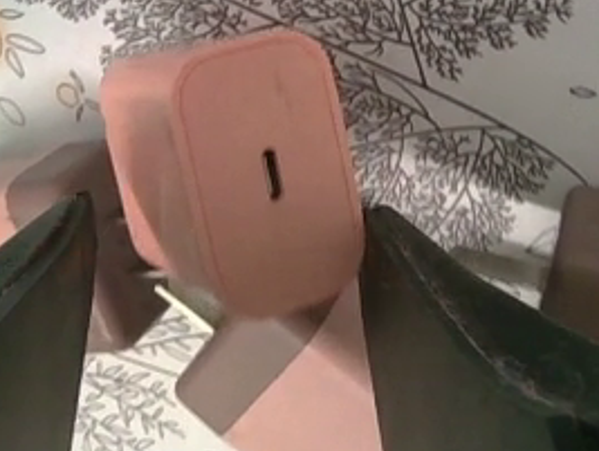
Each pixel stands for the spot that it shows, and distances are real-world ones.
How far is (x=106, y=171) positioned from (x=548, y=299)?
9.3 cm

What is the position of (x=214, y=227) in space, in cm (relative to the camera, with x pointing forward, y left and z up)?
(13.0, 1.3, 0.0)

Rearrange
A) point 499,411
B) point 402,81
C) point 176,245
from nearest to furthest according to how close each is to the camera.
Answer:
point 499,411, point 176,245, point 402,81

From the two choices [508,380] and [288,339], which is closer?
[508,380]

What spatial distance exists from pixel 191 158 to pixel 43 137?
0.084 m

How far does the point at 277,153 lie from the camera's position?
13.2 cm

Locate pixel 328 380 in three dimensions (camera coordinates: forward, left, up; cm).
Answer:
(16.3, -0.5, -2.7)

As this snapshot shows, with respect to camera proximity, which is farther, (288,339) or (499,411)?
(288,339)

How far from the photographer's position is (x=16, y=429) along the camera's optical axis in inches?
3.84

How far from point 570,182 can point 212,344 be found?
7.3cm

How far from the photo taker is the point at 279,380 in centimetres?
16.6

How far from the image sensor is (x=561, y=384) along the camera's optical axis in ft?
0.255

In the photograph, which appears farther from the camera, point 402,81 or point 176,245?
point 402,81

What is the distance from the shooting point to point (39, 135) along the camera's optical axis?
199 millimetres

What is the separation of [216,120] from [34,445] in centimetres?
5.0

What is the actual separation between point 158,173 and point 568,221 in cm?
6.5

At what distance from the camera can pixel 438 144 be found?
6.38 inches

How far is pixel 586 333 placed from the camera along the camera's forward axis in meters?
0.136

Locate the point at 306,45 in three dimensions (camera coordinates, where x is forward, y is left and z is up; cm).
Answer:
(13.1, -0.1, 2.7)

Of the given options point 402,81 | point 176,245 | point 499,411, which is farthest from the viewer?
point 402,81

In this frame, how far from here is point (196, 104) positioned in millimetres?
126

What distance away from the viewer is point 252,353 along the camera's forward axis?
0.166 meters
